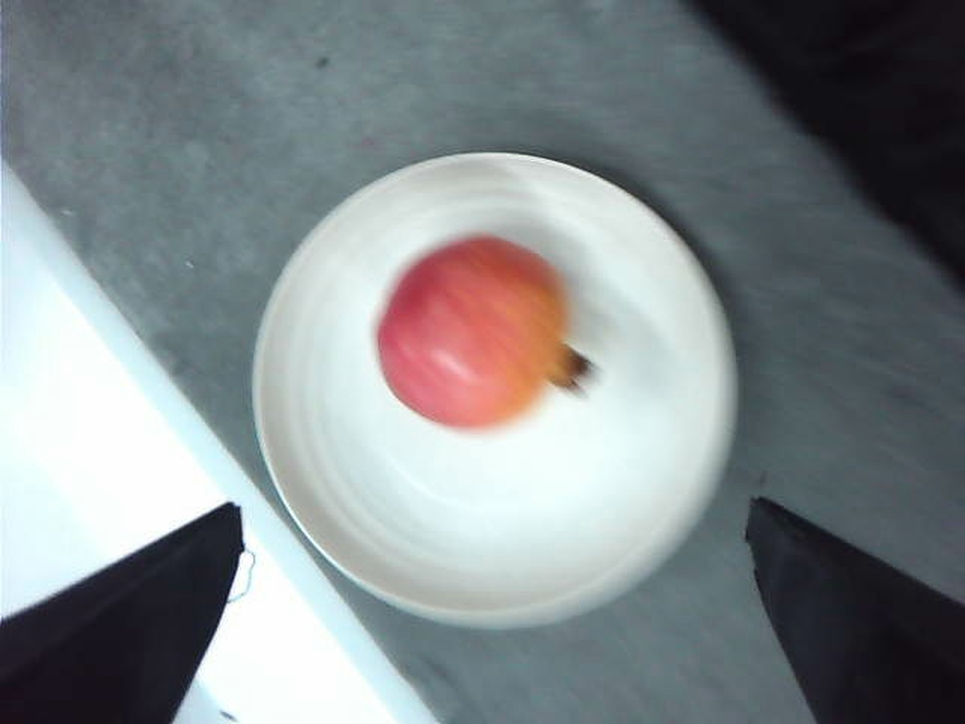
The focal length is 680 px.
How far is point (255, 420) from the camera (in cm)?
30.4
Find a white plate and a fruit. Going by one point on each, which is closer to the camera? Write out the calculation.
White plate: pixel (520, 524), depth ~ 30.5 cm
Fruit: pixel (474, 325), depth ~ 24.0 cm
Depths: 24.0 < 30.5
Answer: fruit
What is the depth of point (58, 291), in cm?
33.6
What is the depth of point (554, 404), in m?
0.302
